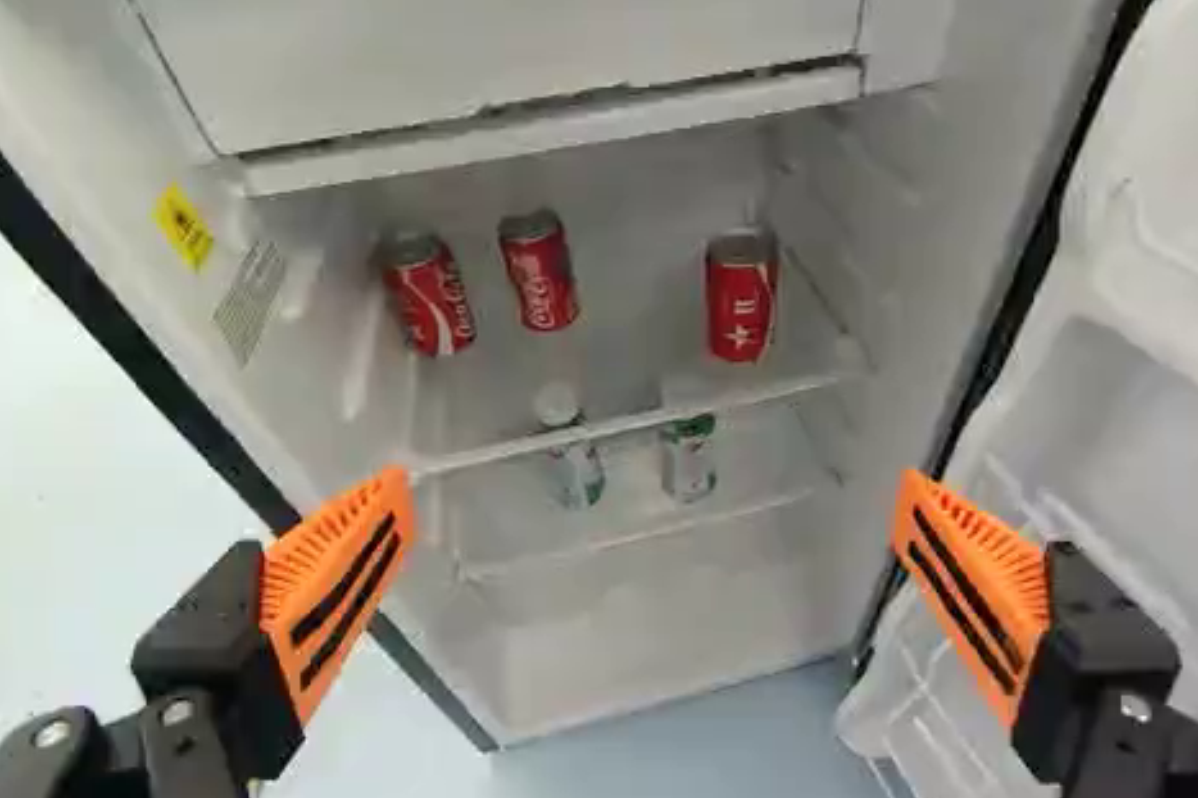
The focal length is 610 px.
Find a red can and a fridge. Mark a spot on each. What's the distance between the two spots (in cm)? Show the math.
Red can: pixel (740, 273), depth ≈ 46.7 cm
Fridge: pixel (1053, 37), depth ≈ 27.3 cm
Offset across the image ≈ 14.1 cm
Depth offset = 46.7 − 27.3 = 19.4 cm
Distance = √(offset across the image² + depth offset²) = √(14.1² + 19.4²) = 24.0 cm
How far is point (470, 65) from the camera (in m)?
0.292
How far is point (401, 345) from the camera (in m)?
0.538
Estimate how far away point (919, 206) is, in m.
0.400
